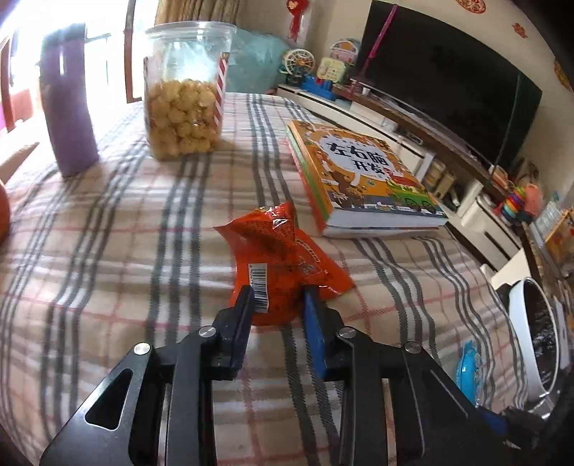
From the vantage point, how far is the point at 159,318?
4.26 inches

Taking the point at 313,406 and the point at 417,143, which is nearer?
the point at 313,406

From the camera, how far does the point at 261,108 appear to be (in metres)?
0.360

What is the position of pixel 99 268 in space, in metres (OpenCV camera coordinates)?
(-0.126, 0.023, 0.119)

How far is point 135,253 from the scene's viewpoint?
13.4 centimetres

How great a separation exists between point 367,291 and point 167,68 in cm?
25.6

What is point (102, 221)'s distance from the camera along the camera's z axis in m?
0.145

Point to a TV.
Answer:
(449, 75)

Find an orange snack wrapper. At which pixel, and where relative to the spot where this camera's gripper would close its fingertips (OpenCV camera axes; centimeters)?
(277, 262), offset (0.1, -2.2, -2.5)

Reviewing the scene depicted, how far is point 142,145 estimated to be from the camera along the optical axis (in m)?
0.226

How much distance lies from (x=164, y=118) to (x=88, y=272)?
0.160 m

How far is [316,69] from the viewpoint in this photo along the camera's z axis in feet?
4.381

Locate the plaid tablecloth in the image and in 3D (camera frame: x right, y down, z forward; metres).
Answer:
(108, 251), at (-0.125, 0.012, 0.130)

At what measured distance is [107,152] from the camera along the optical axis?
0.210 m

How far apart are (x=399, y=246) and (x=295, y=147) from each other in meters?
0.150

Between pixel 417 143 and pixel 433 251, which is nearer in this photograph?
pixel 433 251

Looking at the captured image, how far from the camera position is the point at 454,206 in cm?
104.1

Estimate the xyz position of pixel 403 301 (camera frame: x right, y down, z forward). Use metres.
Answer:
(0.088, 0.045, 0.130)

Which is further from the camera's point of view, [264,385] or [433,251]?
[433,251]

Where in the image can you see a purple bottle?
(67, 104)

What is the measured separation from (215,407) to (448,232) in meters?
0.296
